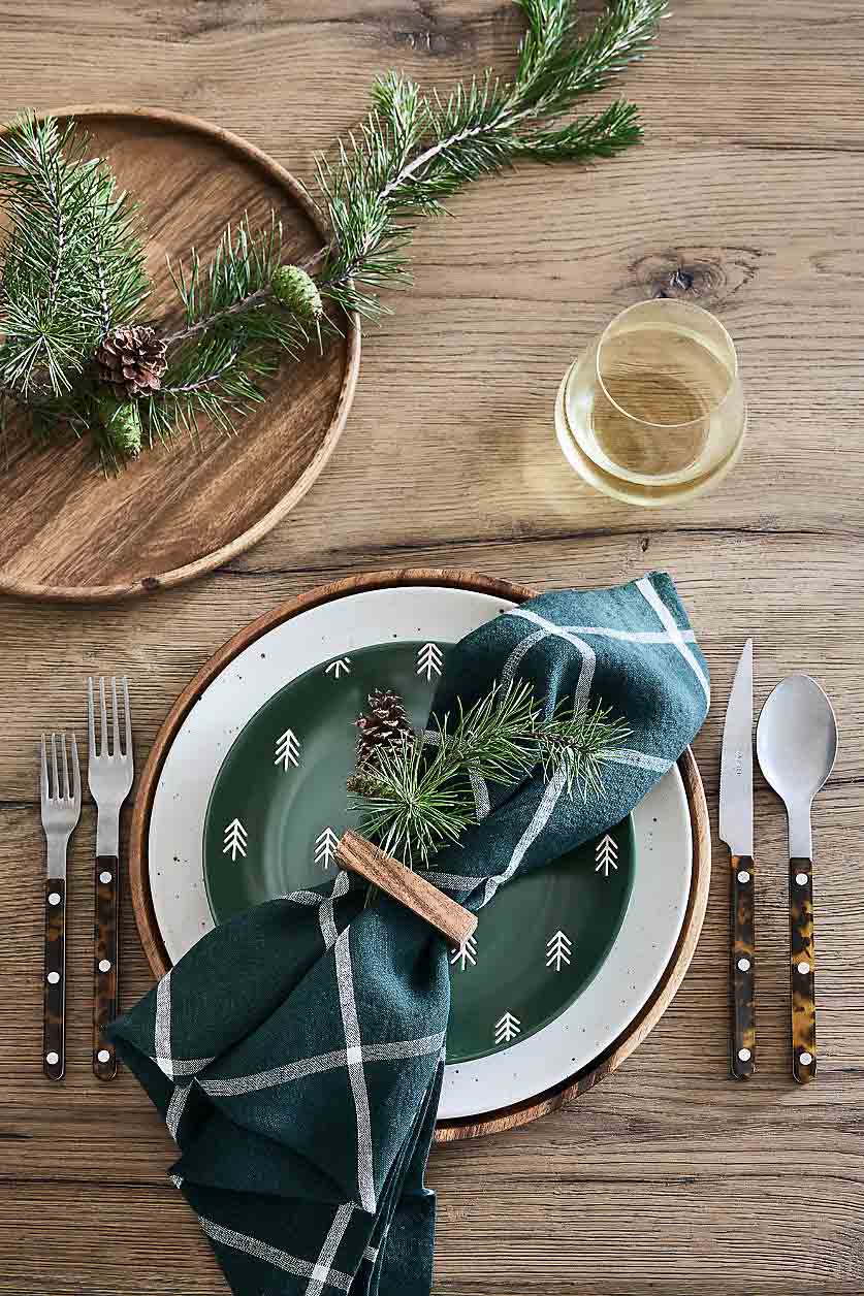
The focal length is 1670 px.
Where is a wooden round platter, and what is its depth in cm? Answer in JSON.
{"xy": [496, 591], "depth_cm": 87.2}
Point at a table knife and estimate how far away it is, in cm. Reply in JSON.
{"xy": [739, 861], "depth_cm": 87.1}
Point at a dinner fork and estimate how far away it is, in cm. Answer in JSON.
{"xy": [106, 799], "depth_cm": 86.6}
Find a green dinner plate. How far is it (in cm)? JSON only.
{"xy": [313, 811], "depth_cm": 86.3}
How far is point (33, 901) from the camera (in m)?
0.87
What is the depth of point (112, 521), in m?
0.88
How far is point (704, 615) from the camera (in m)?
0.90
